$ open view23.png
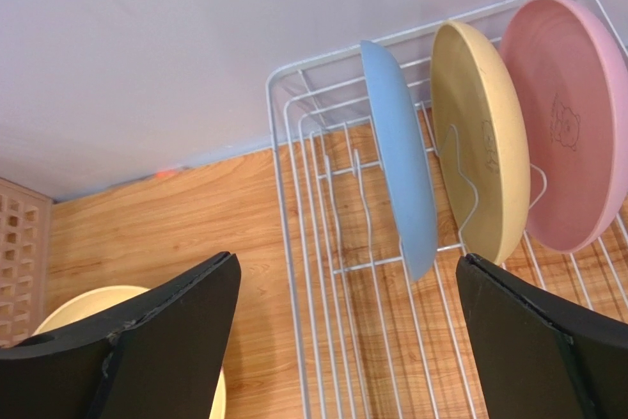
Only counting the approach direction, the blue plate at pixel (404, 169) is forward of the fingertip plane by 10.6 centimeters.
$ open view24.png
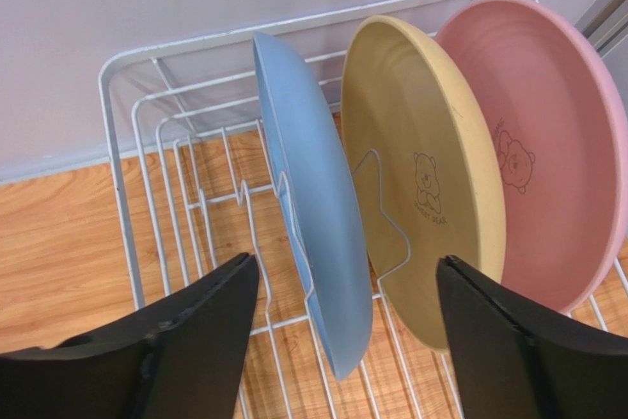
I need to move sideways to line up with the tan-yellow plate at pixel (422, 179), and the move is 4.6 centimeters to the right.
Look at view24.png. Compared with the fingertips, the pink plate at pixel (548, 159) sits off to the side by 11.2 centimeters to the right.
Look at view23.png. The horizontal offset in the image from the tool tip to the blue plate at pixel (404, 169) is 3.6 centimeters to the right.
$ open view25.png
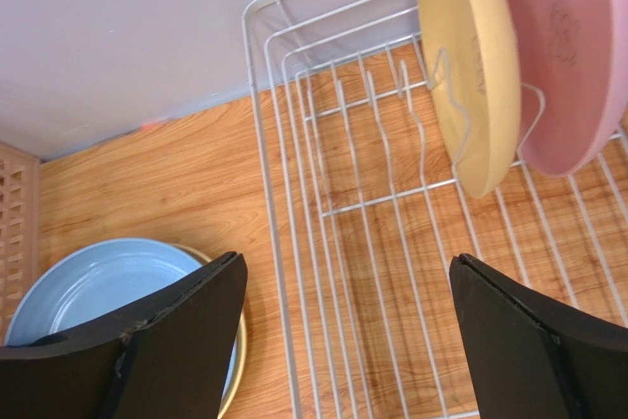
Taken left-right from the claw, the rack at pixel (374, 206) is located 2.8 centimeters to the right.
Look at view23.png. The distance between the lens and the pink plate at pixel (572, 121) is 31.0 centimeters.
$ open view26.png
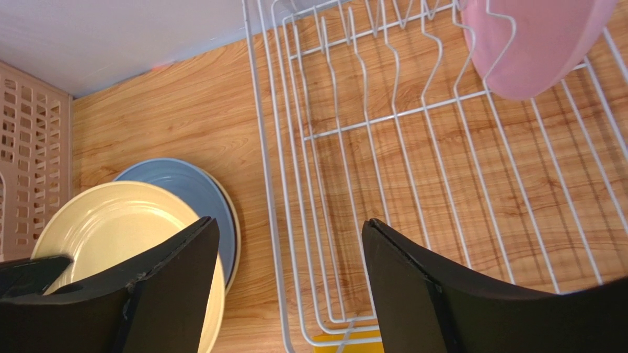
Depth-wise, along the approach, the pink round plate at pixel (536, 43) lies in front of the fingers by 16.0 centimeters.
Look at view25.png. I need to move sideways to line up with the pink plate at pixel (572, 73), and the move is 15.3 centimeters to the right.
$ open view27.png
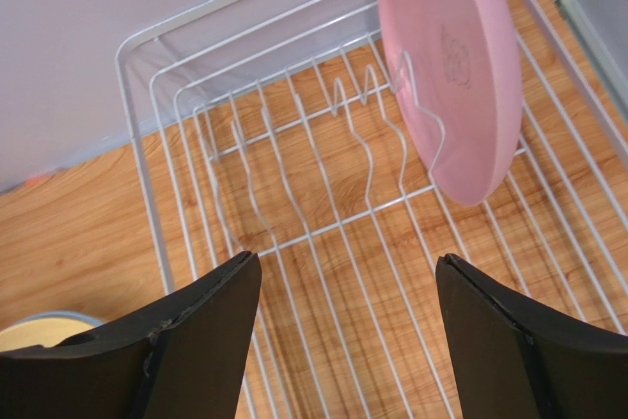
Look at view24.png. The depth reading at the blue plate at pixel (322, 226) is 15.8 centimeters.
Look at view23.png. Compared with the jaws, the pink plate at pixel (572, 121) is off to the right.
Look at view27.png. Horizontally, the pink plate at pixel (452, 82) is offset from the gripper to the right.
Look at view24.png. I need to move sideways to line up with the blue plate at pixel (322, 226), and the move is 0.9 centimeters to the left.
